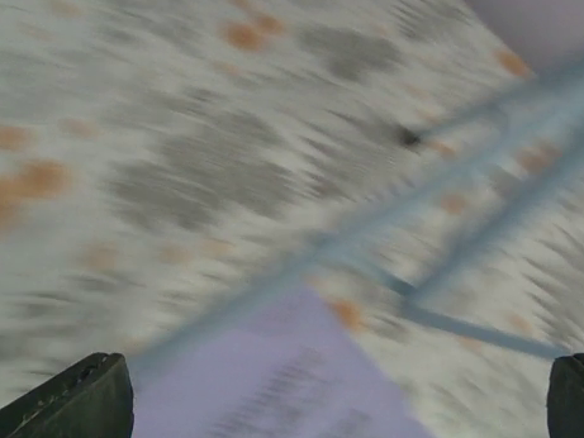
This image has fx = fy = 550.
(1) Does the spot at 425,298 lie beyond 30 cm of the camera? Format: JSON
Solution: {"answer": true}
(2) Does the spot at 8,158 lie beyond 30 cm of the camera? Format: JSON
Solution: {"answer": true}
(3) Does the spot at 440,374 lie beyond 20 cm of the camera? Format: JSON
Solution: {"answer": true}
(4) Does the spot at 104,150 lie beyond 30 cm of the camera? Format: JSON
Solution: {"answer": true}
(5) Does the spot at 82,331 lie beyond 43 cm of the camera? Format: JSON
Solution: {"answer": false}
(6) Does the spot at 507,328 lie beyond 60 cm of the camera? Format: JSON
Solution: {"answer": false}
